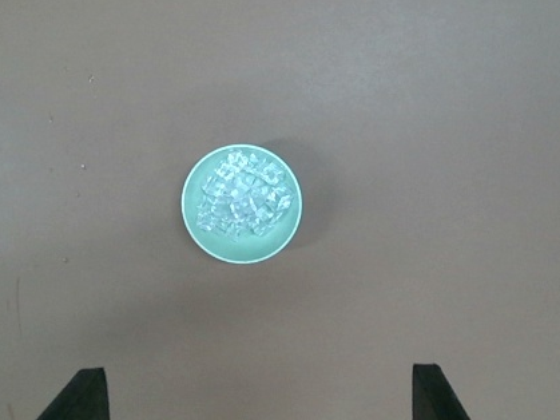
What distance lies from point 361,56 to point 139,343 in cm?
44.4

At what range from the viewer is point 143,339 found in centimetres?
65.9

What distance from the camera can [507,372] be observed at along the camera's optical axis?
647 mm

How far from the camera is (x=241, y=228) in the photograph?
0.608 m

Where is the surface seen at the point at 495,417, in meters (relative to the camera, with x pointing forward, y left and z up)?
(0.657, -0.273, -0.264)

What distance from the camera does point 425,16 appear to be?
1.917ft

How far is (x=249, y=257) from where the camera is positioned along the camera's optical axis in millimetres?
599

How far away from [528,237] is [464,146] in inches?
5.40

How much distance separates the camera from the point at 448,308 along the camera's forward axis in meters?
0.637

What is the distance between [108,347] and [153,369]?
62 mm

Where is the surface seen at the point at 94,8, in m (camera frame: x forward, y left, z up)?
(0.598, 0.217, 0.236)

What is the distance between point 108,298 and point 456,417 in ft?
1.952

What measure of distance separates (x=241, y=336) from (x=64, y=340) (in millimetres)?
223

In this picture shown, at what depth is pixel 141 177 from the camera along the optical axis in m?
0.627

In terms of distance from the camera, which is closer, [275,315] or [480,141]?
[480,141]

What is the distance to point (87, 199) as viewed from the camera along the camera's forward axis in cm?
63.4

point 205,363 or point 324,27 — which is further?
point 205,363

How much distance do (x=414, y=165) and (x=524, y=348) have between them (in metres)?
0.270

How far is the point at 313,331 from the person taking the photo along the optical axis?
0.648 meters

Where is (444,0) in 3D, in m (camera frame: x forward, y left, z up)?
(0.581, -0.190, 0.242)
